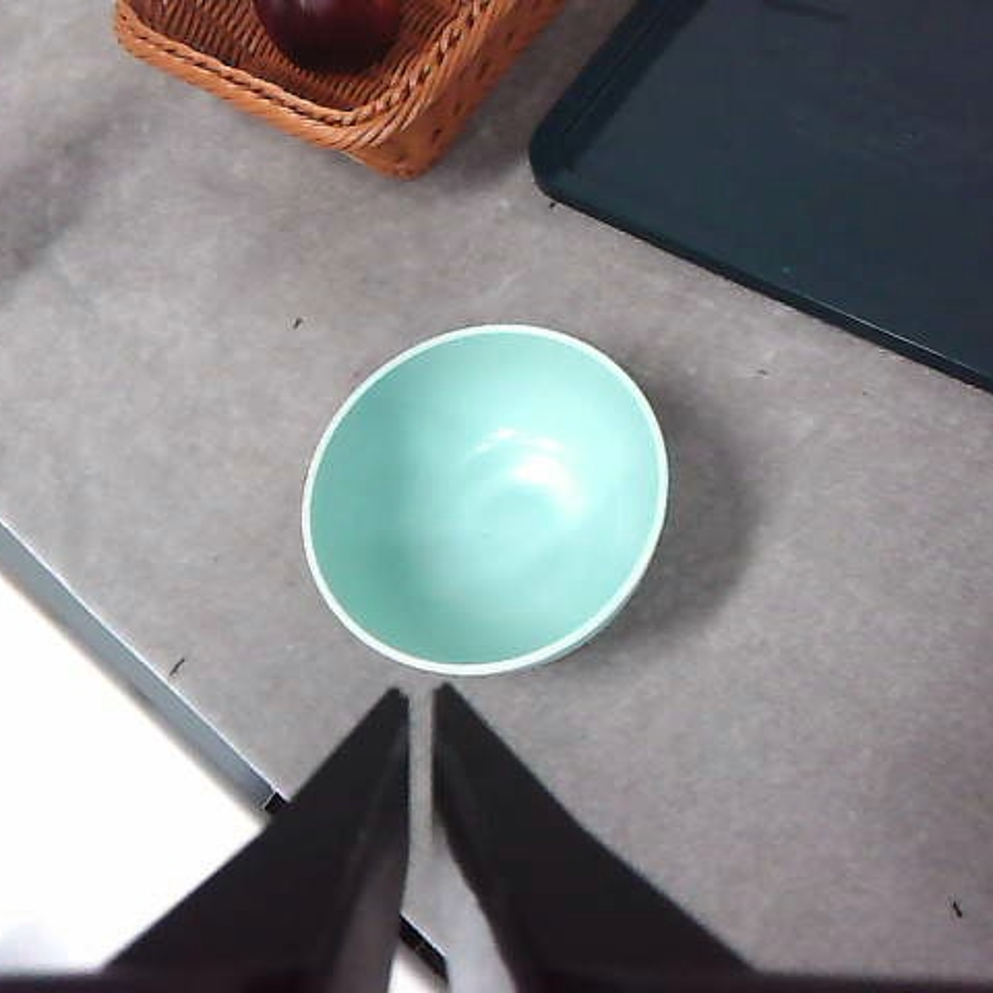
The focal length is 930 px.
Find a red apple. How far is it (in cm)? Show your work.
Pixel: (327, 36)
Endpoints: (272, 36), (396, 36)
Size in pixels = 396 - 272 = 124 px
True size ~ 5.9 cm
Distance from the camera = focal length * true size / size in pixels = 930 * 5.9 / 124 = 44.2 cm
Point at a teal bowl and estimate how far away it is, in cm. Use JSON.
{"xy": [485, 497], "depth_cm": 35.2}
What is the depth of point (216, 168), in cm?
47.4
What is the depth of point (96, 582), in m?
0.40
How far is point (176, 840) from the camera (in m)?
0.35
